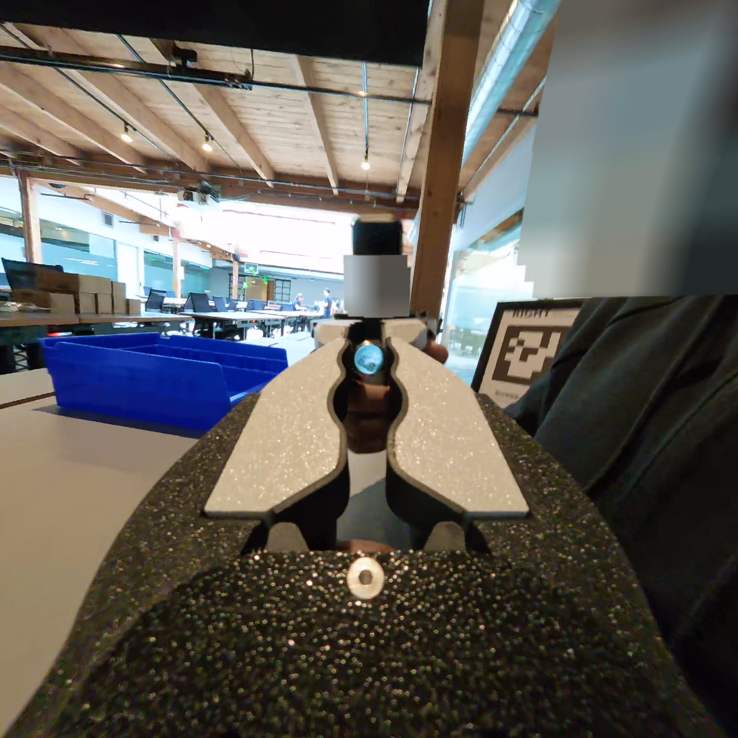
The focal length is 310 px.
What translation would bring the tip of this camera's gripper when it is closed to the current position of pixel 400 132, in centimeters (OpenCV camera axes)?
(42.6, -320.5, 406.4)

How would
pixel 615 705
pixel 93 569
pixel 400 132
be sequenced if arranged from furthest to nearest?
pixel 400 132, pixel 93 569, pixel 615 705

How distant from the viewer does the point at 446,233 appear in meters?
1.712

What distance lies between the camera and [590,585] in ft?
0.175

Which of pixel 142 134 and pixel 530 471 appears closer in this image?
pixel 530 471

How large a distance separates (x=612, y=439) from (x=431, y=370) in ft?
0.597

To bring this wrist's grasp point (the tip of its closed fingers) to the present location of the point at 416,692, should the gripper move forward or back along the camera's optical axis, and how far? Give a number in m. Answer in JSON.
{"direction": "back", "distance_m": 0.105}

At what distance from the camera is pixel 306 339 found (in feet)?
7.243

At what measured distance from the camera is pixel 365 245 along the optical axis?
264 millimetres

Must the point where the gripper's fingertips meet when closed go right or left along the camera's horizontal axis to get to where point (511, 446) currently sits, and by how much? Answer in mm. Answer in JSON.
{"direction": "right", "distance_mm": 37}

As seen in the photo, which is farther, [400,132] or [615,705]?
[400,132]

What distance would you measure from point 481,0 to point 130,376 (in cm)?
229.2

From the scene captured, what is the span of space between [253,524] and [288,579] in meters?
0.016

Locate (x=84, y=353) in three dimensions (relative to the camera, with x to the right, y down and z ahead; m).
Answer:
(-0.393, -0.021, 0.427)

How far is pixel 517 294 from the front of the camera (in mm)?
3403

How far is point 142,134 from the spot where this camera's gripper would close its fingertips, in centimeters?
665.3

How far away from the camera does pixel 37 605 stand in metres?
0.180

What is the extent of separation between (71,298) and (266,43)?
80.09 inches

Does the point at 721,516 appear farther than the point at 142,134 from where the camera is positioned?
No

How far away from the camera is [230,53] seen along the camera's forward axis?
3049 mm

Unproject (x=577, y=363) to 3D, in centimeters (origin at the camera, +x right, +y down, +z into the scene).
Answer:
(18.3, -0.5, 27.1)

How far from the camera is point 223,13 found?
1.736 meters

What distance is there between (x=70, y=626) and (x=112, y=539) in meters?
0.070

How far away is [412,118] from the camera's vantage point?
11.496 ft

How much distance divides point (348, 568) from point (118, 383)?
51.8 centimetres

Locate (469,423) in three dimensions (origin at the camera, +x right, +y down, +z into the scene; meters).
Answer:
(0.028, 0.015, 0.086)

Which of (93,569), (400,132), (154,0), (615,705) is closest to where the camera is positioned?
(615,705)
